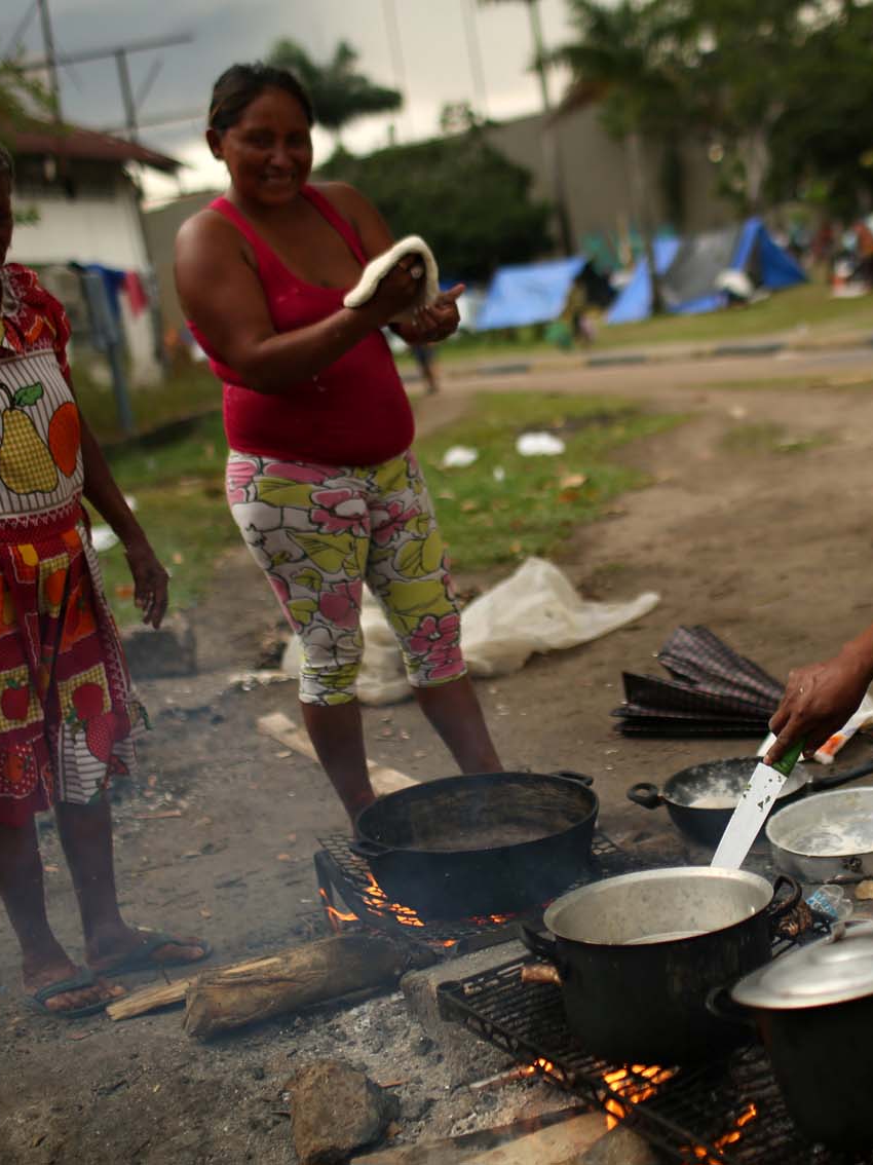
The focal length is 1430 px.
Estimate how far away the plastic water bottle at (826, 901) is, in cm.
347.9
